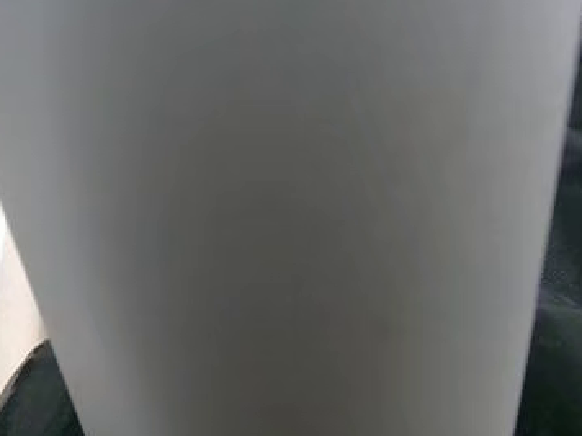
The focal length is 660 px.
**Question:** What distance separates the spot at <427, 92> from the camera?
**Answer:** 46 mm

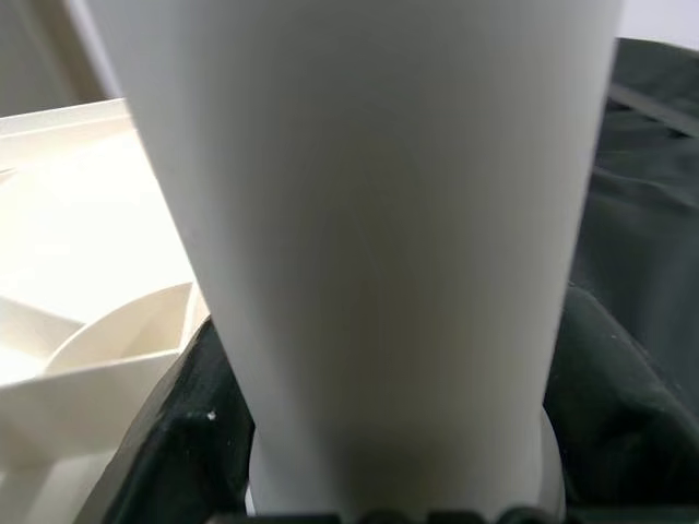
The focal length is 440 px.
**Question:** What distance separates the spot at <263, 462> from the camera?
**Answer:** 66 mm

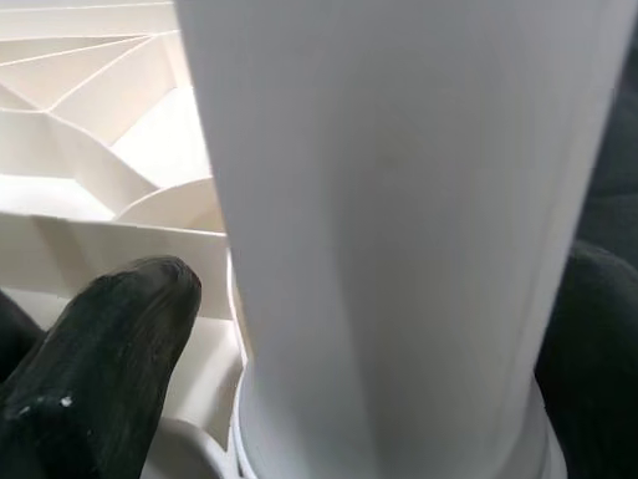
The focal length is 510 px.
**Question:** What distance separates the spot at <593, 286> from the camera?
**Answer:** 68 mm

